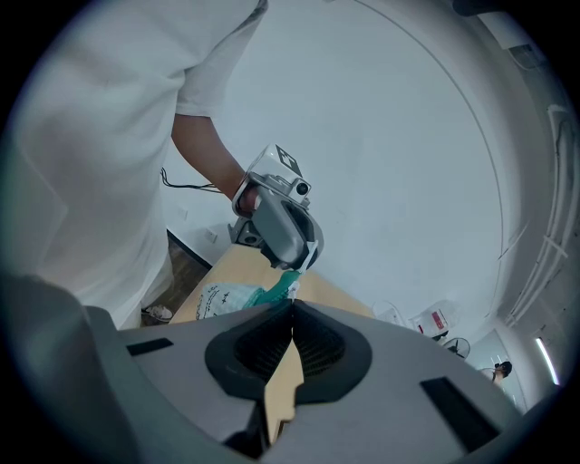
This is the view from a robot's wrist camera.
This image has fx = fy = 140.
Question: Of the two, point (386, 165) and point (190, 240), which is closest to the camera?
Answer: point (386, 165)

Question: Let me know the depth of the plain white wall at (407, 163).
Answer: around 52.8 cm

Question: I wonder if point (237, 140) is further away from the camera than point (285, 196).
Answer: yes

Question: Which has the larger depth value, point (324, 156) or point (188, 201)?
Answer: point (188, 201)

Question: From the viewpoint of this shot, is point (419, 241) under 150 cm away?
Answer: yes

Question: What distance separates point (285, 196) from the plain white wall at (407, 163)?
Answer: around 75.2 cm

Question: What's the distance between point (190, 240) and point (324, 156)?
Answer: around 113.1 cm

